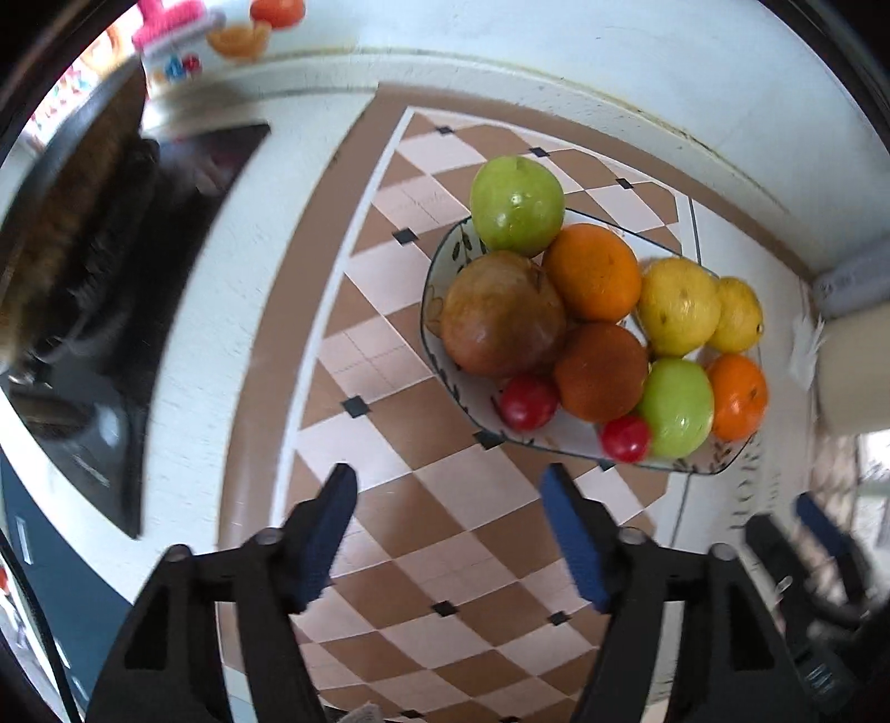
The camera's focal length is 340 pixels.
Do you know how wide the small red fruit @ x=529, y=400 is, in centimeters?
I'd estimate 3.1 centimeters.
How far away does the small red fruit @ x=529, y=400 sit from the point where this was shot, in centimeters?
The camera is 17.4 centimeters from the small red fruit @ x=529, y=400.
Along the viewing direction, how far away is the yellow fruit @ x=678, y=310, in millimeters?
That's 167 millimeters.
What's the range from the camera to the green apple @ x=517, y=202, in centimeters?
I'd estimate 15.7 centimeters.
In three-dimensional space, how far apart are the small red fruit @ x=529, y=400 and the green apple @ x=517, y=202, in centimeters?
Just about 10.4 centimeters.
